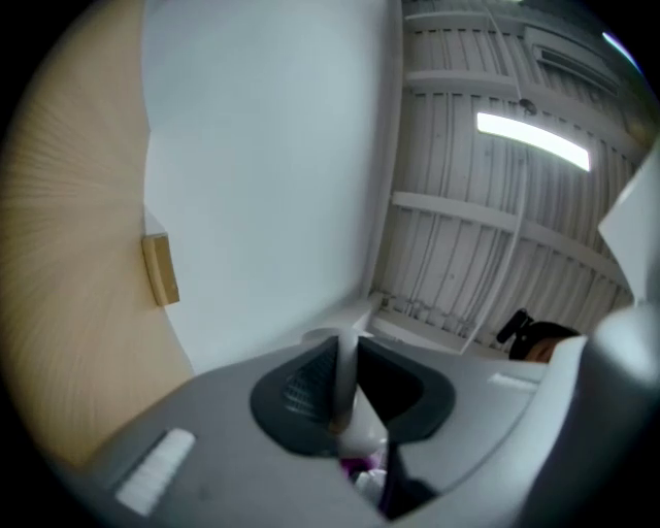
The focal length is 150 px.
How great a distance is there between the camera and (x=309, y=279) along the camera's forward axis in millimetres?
1149

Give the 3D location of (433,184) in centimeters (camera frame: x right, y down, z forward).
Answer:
(111.7, -91.0, 155.4)

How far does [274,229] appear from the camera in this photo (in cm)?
81.5

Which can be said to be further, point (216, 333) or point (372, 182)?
point (372, 182)

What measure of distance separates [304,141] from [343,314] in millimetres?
1550

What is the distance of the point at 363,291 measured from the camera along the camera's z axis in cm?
193.0

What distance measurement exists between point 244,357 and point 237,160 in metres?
1.122

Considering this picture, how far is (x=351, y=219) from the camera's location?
4.439 ft

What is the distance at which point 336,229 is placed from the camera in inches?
48.85

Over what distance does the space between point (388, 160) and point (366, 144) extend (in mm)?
370

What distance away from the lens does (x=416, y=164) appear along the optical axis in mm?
1609

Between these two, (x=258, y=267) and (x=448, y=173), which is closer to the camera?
(x=258, y=267)

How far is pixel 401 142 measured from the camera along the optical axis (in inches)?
57.76

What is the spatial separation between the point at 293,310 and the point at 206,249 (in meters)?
0.727

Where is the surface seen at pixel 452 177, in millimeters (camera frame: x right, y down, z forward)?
(1292, -952, 1411)

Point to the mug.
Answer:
(345, 370)

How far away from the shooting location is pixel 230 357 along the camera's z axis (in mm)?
733
